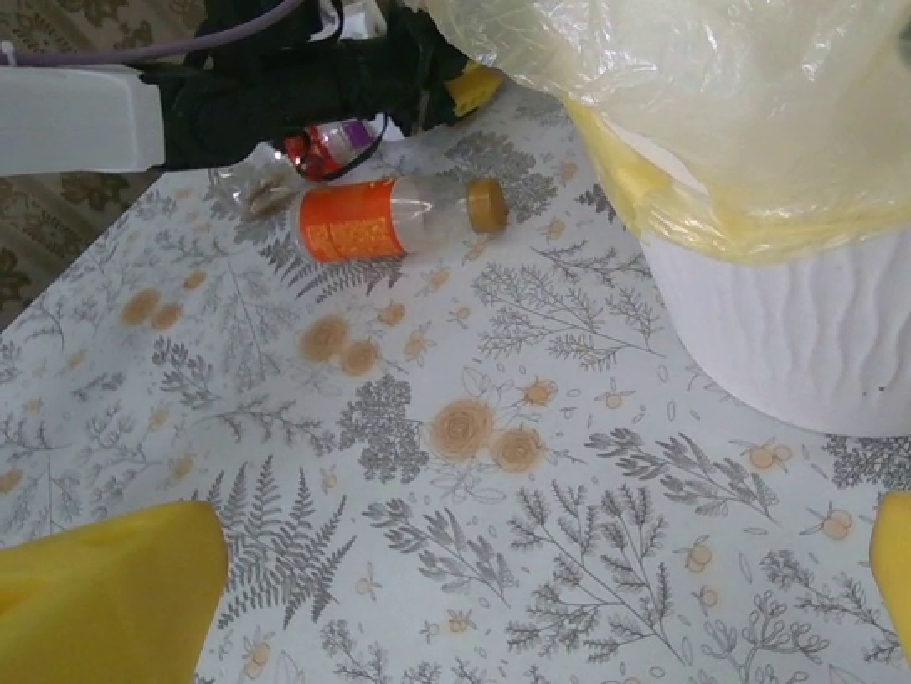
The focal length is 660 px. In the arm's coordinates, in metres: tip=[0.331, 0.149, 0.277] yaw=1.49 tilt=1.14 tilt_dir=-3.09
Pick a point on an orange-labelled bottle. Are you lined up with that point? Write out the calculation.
Orange-labelled bottle: at (355, 220)
Where the gripper would land if it went straight down: below the picture
Error right in the picture: about -0.198 m
Error up in the picture: about 0.309 m
Picture right, in the arm's axes = (cos(yaw), sin(yaw)) = (cos(1.49), sin(1.49)) = (0.081, 0.997)
Picture up, in the arm's axes = (-sin(yaw), cos(yaw)) = (-0.997, 0.081)
Move = error right * picture right + error up * picture up = -0.198 * (0.081, 0.997) + 0.309 * (-0.997, 0.081) = (-0.324, -0.172) m
Goal = tip + move = (0.331, 0.149) + (-0.324, -0.172) = (0.007, -0.023) m
Distance to move = sqrt((-0.324)^2 + (-0.172)^2) = 0.367 m
Lined up (within 0.02 m)? 0.367 >= 0.02, so no
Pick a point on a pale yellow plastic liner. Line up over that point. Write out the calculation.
Pale yellow plastic liner: at (704, 29)
Where the gripper would land if it went straight down: below the picture
Error right in the picture: about 0.040 m
Error up in the picture: about 0.093 m
Picture right, in the arm's axes = (cos(yaw), sin(yaw)) = (cos(1.49), sin(1.49)) = (0.081, 0.997)
Picture up, in the arm's axes = (-sin(yaw), cos(yaw)) = (-0.997, 0.081)
Move = error right * picture right + error up * picture up = 0.040 * (0.081, 0.997) + 0.093 * (-0.997, 0.081) = (-0.089, 0.047) m
Goal = tip + move = (0.331, 0.149) + (-0.089, 0.047) = (0.242, 0.196) m
Distance to move = sqrt((-0.089)^2 + 0.047^2) = 0.101 m
Lined up before moving (within 0.02 m)? 0.101 >= 0.02, so no
